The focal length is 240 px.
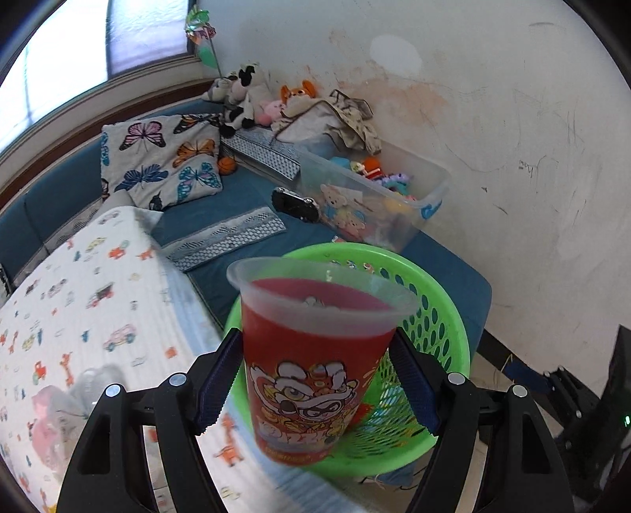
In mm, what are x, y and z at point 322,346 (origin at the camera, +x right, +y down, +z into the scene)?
(3, 27, 83)

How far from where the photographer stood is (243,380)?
20.1cm

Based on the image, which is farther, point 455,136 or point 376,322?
point 455,136

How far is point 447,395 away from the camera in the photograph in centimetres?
6.8

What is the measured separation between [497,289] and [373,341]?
2.947 feet

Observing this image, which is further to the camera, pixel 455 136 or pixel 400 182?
pixel 400 182

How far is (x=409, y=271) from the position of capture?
0.990ft

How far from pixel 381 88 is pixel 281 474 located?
3.162 feet

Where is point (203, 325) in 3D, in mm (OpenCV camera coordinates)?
(-120, 61, 238)

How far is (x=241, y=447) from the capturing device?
161 millimetres

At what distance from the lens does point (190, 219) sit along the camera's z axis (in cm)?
81.2

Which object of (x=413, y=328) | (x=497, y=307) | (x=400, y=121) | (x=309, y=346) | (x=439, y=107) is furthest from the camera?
(x=497, y=307)

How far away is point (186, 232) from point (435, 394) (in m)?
0.873

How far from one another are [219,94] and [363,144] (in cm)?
79.8

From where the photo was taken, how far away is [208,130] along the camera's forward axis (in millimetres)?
927

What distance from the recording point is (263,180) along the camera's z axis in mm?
1001

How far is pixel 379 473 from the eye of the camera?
15.0cm

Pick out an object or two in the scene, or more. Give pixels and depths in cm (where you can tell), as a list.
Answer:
- red plastic cup (314, 367): 8.5 cm
- green mesh basket (442, 316)
